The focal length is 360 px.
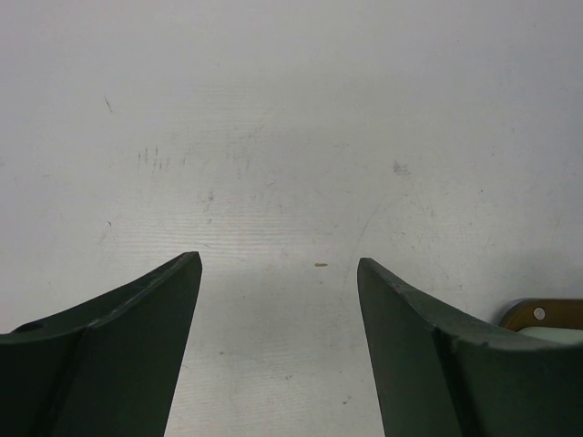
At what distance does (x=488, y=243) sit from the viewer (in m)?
0.37

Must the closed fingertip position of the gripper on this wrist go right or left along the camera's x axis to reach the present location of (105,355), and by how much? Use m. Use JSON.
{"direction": "left", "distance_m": 0.035}

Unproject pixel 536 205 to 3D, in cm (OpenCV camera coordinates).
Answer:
(26.7, -1.9, 38.2)

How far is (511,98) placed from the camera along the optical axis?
393mm

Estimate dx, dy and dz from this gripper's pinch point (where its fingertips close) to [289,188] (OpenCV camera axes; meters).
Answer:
(0.005, -0.050, 0.204)

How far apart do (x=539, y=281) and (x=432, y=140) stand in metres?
0.19

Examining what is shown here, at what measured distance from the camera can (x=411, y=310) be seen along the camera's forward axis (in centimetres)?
8.8

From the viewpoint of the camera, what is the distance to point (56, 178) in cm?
32.9

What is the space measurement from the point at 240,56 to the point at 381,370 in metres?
0.34

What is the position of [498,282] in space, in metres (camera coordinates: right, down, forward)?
(0.217, 0.062, 0.368)

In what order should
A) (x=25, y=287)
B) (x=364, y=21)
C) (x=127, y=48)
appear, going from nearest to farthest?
(x=25, y=287) < (x=127, y=48) < (x=364, y=21)

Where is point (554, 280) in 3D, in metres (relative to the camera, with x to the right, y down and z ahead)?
(0.281, 0.062, 0.375)

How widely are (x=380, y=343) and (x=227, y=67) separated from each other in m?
0.33

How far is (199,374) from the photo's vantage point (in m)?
0.33

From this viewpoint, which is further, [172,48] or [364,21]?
[364,21]

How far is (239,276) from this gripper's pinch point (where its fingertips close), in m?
0.20

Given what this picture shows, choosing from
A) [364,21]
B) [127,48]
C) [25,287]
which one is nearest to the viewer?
[25,287]

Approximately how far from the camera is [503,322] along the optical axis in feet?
1.11

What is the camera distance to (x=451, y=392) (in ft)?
0.21

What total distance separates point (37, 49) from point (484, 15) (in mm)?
471

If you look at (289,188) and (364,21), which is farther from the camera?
(364,21)

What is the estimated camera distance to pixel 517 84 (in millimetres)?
396

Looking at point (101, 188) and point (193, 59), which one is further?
point (193, 59)

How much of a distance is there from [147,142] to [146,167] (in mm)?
25

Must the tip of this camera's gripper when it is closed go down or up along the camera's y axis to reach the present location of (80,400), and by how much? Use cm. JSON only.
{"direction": "down", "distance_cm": 1.7}

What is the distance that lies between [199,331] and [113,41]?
0.29 meters

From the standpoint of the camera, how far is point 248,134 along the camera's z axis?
0.35 meters
